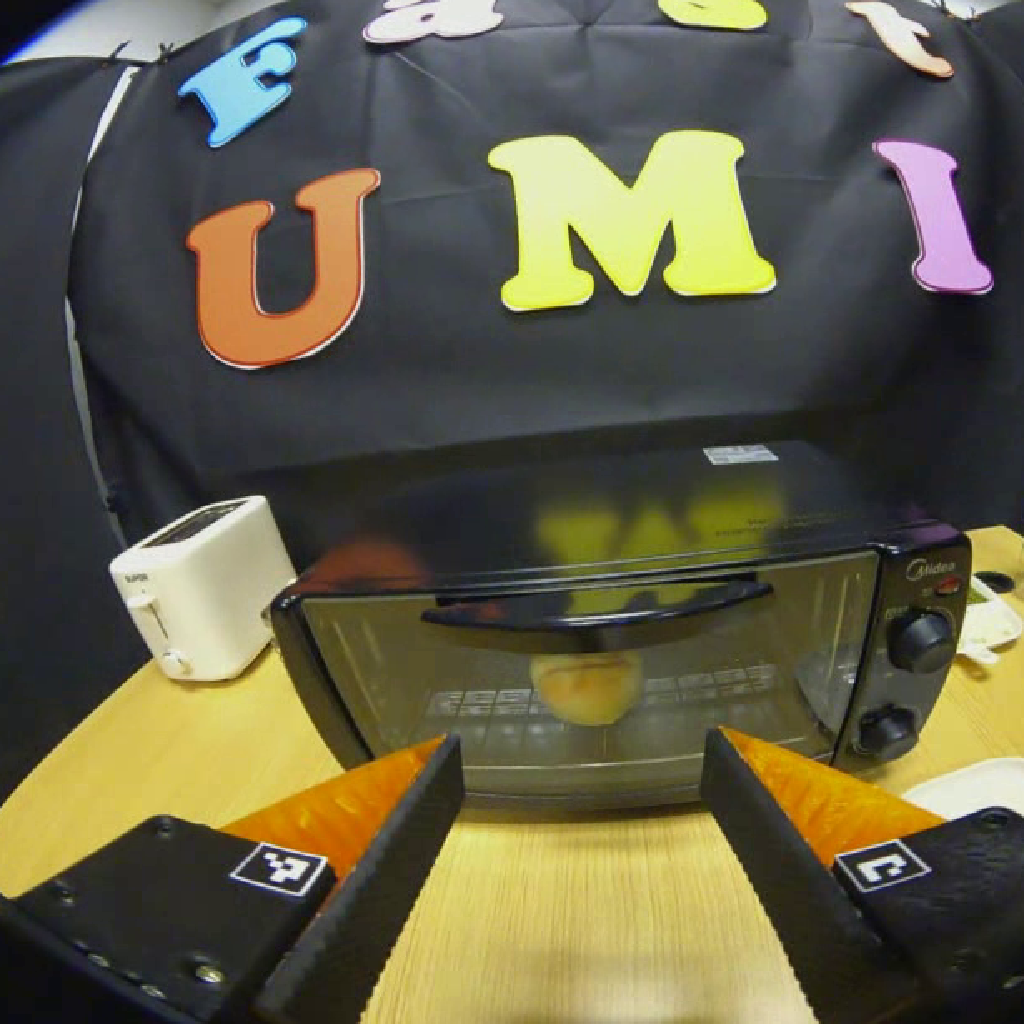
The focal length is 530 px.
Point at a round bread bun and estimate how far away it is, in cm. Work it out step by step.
Position in the image: (583, 681)
Edge pixels: (537, 691), (640, 687)
Size in pixels = sqrt((640 - 537)^2 + (691 - 687)^2) = 103 px
Real size ≈ 4.6 cm
Distance = focal length * real size / size in pixels = 530 * 4.6 / 103 = 23.7 cm
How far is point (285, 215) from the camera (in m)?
0.521
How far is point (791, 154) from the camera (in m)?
0.508
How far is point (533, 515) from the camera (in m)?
0.288
